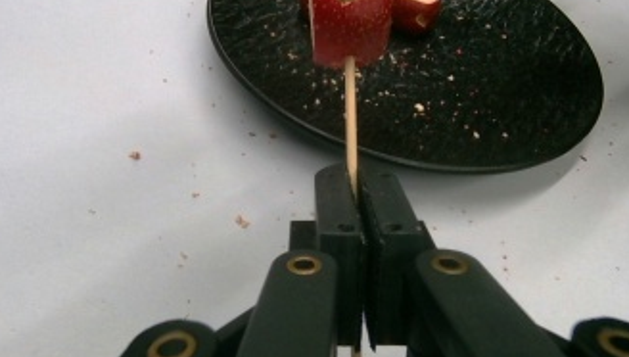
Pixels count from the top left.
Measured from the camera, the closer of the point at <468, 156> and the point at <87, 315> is the point at <87, 315>.
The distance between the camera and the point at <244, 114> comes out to 194 mm.
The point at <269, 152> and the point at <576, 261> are 136 mm apart.
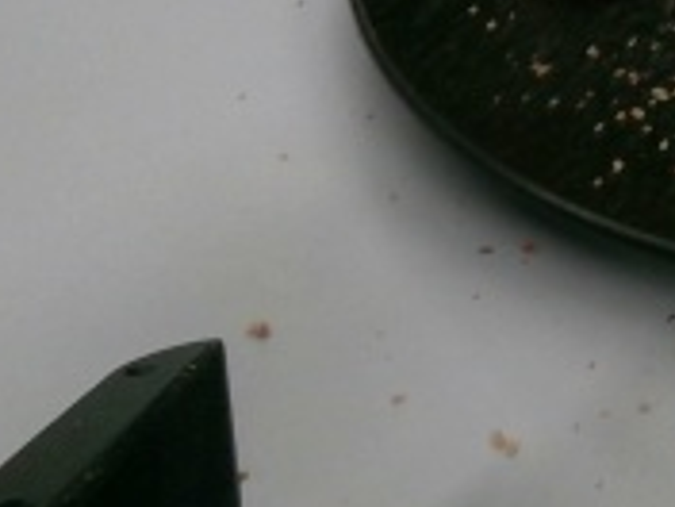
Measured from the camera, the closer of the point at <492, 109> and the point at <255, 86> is the point at <492, 109>.
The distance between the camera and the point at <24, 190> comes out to 204 mm.
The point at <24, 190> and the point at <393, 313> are 90 mm apart.
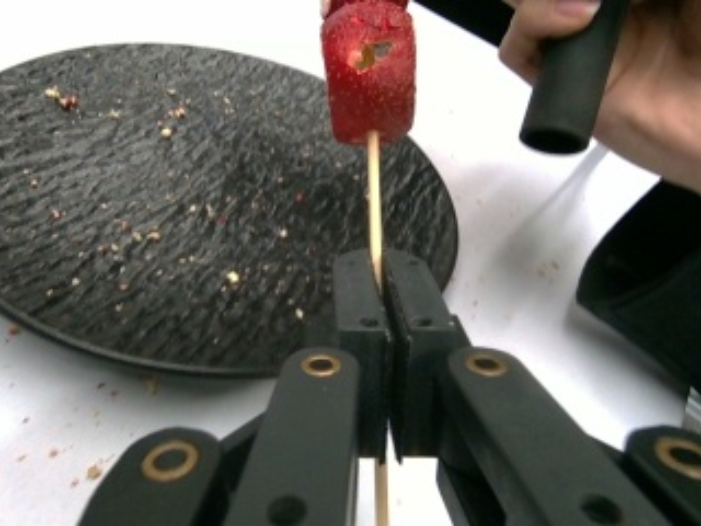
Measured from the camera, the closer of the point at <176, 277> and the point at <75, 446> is the point at <75, 446>.
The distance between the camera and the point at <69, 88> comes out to 211 mm.
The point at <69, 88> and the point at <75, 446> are 164 mm apart.
